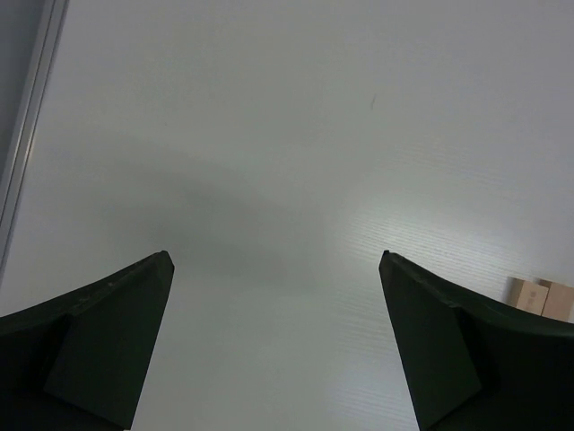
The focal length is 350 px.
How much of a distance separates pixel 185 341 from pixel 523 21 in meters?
0.470

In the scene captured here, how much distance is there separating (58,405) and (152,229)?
30.3 centimetres

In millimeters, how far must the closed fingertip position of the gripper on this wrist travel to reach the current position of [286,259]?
209

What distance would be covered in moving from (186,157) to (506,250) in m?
0.335

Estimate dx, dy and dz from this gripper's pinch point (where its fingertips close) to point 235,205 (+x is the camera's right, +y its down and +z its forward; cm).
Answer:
(-5.0, -3.0, 21.2)

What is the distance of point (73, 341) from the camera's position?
83 mm

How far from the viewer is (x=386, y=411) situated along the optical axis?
34.8cm

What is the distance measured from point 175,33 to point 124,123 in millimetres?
109

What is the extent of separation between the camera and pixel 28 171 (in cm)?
37.7

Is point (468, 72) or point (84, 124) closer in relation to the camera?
point (468, 72)

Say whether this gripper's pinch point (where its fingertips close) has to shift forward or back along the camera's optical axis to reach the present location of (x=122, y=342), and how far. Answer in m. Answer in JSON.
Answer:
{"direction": "back", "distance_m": 0.042}

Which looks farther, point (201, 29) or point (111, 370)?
point (201, 29)

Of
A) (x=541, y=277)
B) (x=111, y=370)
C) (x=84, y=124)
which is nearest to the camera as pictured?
(x=111, y=370)

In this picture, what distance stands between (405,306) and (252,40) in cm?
33.3

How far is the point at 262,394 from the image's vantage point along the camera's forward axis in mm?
356

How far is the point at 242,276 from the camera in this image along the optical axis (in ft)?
1.179

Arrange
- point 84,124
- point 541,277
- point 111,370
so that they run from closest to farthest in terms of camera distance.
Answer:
point 111,370, point 541,277, point 84,124

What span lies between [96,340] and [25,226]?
36.6cm

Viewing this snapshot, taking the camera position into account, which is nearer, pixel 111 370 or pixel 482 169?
pixel 111 370

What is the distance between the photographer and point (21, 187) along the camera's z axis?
0.377 m

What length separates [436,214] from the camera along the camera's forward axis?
34.9 cm

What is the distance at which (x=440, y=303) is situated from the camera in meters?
0.090

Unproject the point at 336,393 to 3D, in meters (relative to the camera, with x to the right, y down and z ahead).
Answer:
(0.047, 0.179, 0.352)

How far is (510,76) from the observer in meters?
0.347

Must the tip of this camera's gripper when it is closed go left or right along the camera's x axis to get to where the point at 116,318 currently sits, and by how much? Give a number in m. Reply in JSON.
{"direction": "left", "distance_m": 0.045}

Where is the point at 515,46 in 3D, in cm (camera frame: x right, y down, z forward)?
(22.4, -16.9, 34.7)

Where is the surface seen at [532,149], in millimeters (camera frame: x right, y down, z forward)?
(240, -66, 345)
